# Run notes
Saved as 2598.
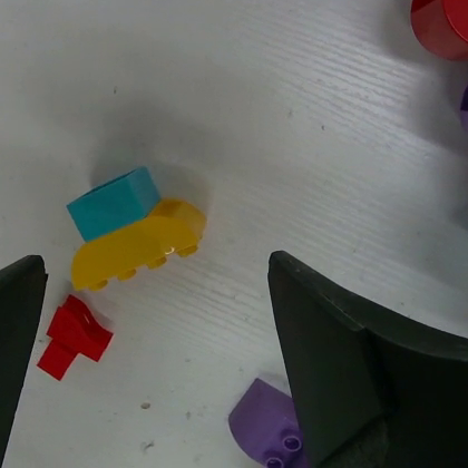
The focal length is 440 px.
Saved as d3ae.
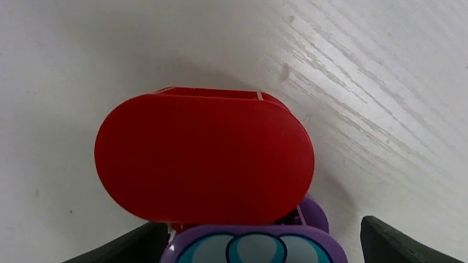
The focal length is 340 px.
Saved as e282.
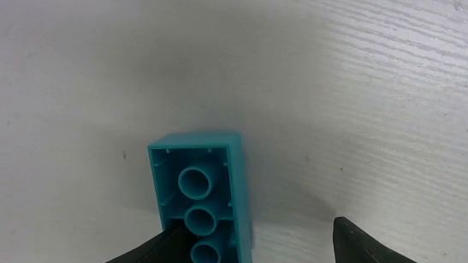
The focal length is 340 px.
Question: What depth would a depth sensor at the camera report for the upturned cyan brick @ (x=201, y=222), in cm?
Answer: 13.3 centimetres

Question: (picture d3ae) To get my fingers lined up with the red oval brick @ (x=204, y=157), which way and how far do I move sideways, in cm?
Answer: Left 1.5 centimetres

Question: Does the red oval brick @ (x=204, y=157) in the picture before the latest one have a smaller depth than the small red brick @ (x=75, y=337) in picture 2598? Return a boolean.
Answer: True

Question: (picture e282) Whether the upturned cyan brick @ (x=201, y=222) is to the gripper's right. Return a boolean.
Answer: False

